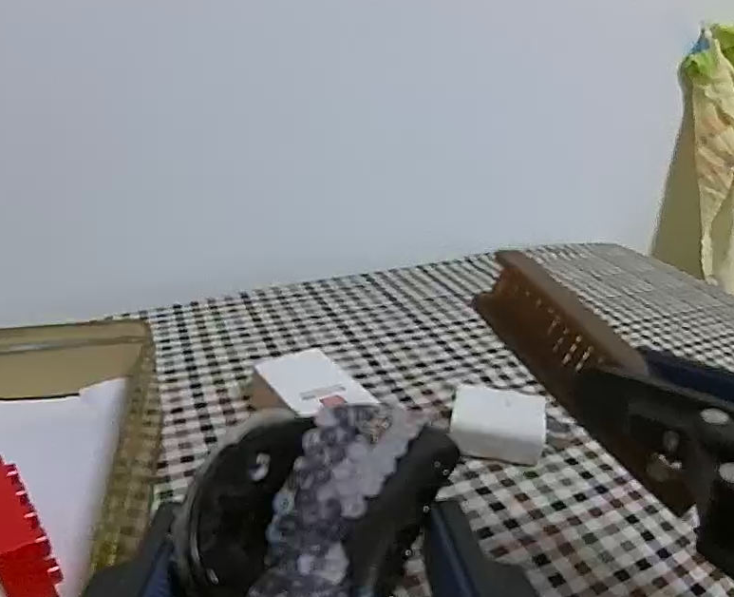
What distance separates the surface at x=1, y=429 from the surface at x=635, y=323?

42.6 cm

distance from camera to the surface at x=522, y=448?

24.6 cm

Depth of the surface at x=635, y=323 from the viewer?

41.3 cm

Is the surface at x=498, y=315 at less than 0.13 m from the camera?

no

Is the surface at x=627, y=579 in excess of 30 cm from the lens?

no

